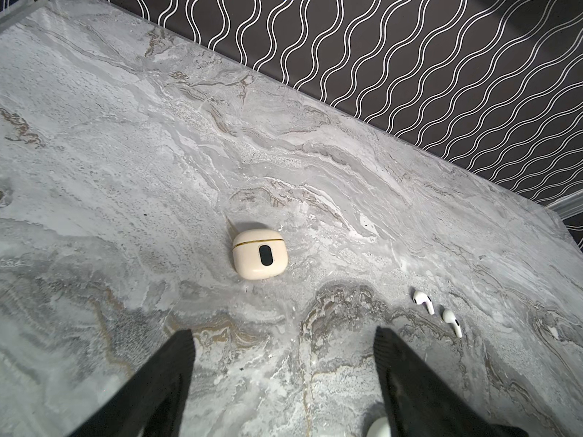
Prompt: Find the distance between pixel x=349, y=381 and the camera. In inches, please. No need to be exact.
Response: 9

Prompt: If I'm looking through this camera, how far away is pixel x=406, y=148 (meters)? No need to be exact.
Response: 0.50

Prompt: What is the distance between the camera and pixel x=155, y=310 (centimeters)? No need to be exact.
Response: 20

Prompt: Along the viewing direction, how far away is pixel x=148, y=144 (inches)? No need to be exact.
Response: 10

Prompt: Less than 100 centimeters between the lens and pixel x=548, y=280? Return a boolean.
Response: true

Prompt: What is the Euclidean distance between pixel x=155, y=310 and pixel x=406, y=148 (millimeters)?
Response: 497

